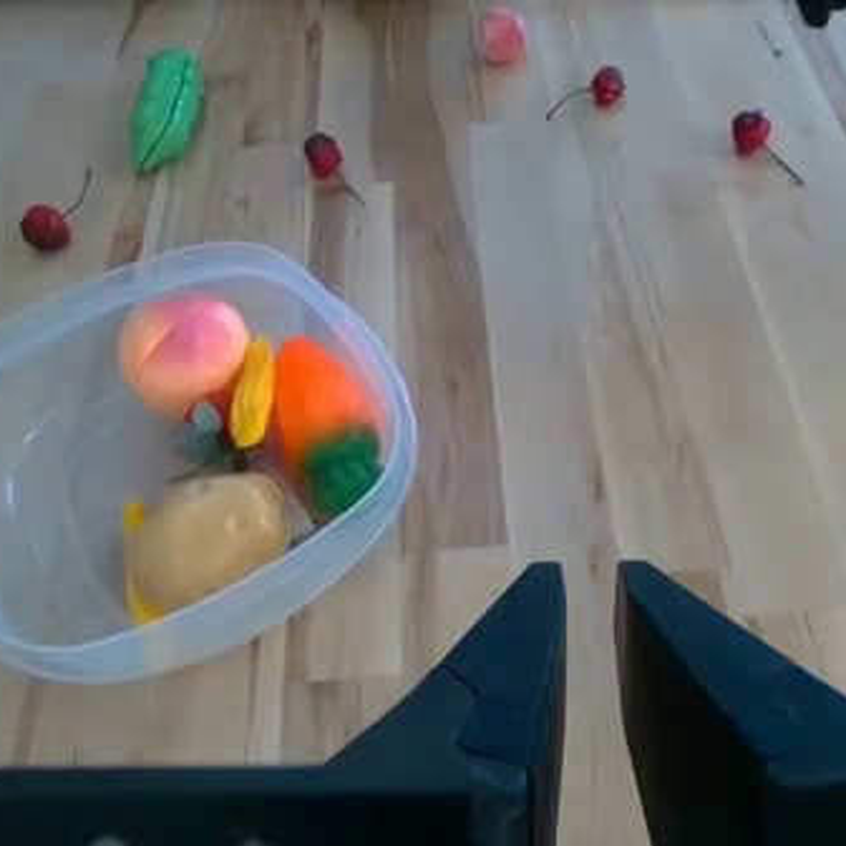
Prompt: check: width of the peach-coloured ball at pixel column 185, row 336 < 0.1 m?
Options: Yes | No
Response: Yes

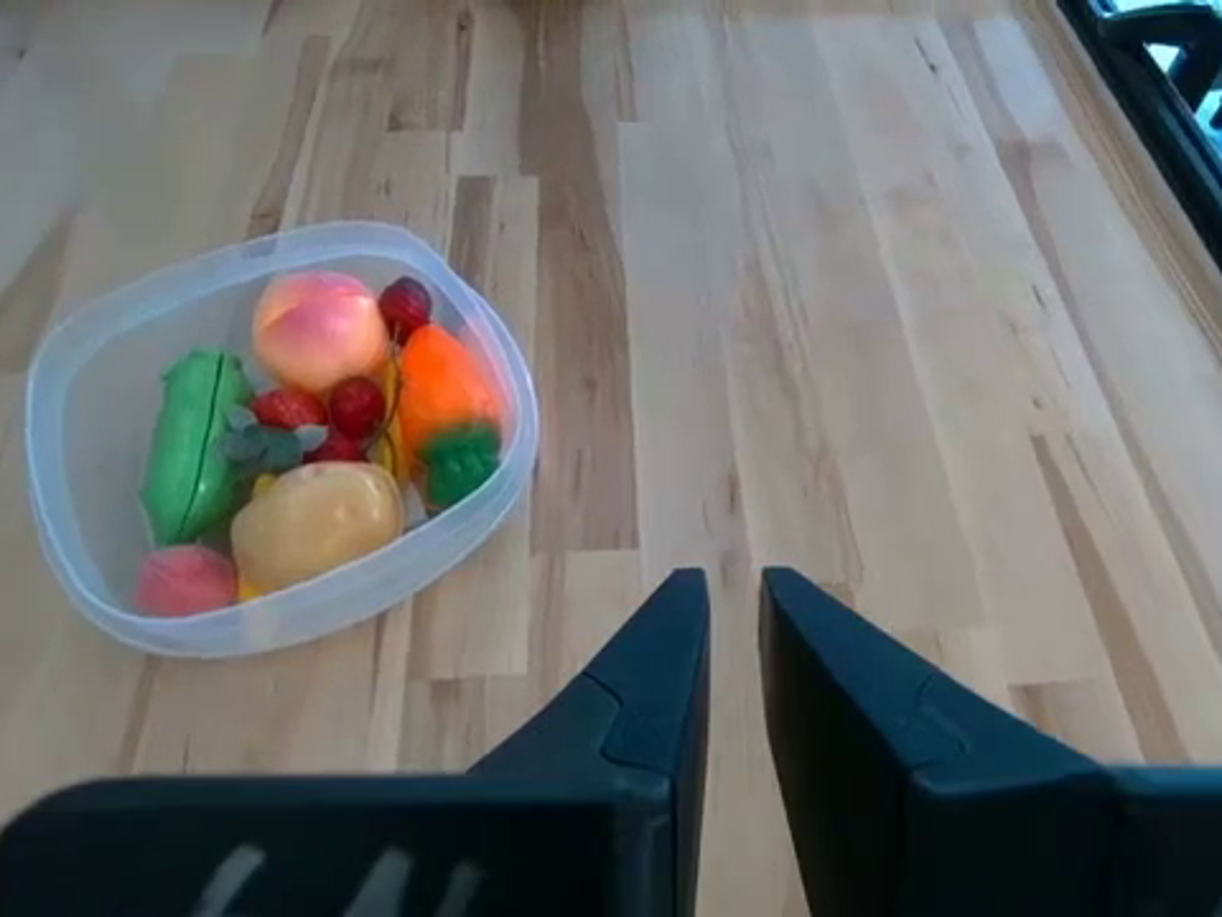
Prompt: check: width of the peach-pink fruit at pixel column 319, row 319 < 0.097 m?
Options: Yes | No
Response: Yes

